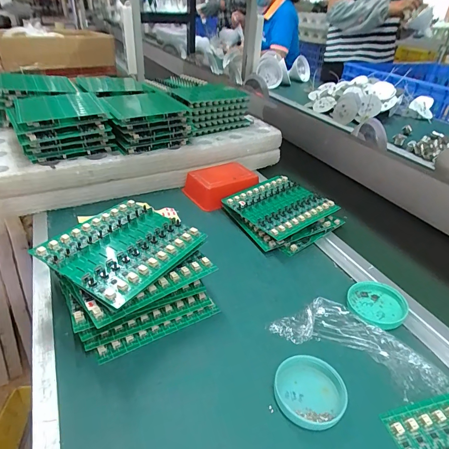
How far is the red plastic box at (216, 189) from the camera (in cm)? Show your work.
Opposite edges: (190, 199), (242, 165)
True size ≈ 11.6 cm
Apparent size = √((242 - 190)² + (199 - 165)²) = 62 px
Focal length ≈ 330 px
Depth = focal length × true size / apparent size = 330 × 11.6 / 62 = 61.7 cm
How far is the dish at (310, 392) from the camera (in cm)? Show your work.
Opposite edges: (310, 355), (310, 430)
True size ≈ 7.0 cm
Apparent size = 430 - 355 = 75 px
Depth = focal length × true size / apparent size = 330 × 7.0 / 75 = 30.8 cm
